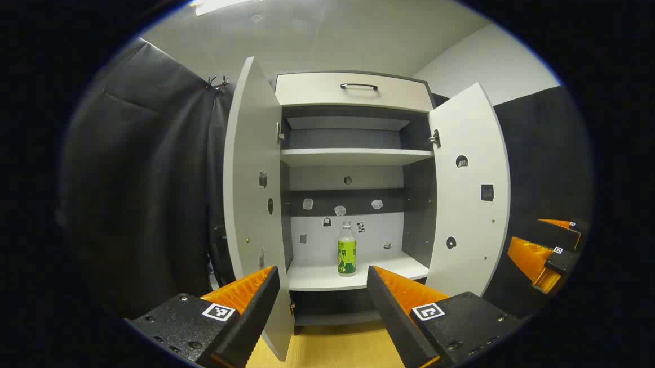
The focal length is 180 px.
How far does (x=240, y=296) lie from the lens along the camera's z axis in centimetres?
8.9

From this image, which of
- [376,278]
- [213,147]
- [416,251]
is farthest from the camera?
[213,147]

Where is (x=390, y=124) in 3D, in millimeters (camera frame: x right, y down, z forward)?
(250, -273, 652)

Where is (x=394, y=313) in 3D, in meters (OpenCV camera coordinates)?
(0.039, 0.084, 0.072)

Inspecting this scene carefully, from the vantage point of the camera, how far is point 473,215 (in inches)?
12.06

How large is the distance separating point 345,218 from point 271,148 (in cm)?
45.9

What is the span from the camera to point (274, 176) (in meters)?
0.408

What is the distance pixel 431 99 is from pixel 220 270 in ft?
3.952

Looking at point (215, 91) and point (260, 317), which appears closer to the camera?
point (260, 317)

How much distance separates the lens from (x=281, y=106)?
463 mm

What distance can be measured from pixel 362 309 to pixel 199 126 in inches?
44.56

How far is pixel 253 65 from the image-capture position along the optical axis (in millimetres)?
228

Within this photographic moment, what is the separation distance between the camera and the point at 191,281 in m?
0.496

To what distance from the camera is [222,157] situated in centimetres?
74.0

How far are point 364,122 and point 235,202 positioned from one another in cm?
59.4

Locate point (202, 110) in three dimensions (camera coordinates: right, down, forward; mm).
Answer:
(-613, -425, 663)

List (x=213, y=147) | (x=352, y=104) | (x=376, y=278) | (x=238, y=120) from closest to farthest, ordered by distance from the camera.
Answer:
1. (x=376, y=278)
2. (x=238, y=120)
3. (x=352, y=104)
4. (x=213, y=147)

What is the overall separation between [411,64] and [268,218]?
2.444 metres

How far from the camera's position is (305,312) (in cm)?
50.4

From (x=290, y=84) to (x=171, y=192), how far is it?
2.039ft

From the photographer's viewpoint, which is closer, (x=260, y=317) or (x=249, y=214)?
(x=260, y=317)

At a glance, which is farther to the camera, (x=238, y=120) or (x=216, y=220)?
(x=216, y=220)

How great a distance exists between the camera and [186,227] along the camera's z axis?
554 mm
